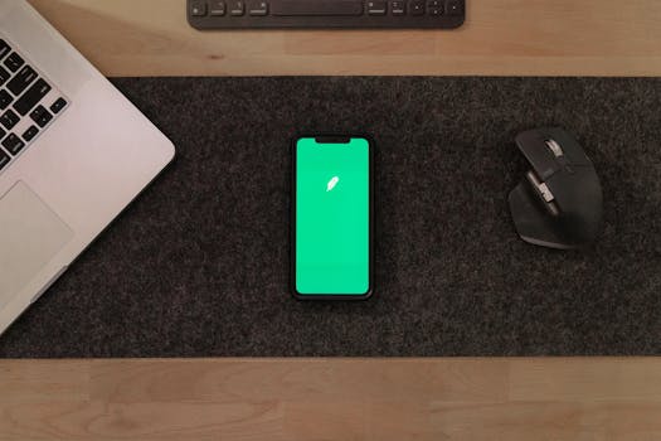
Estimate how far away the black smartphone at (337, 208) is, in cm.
52.1
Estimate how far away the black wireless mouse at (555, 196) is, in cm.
50.2
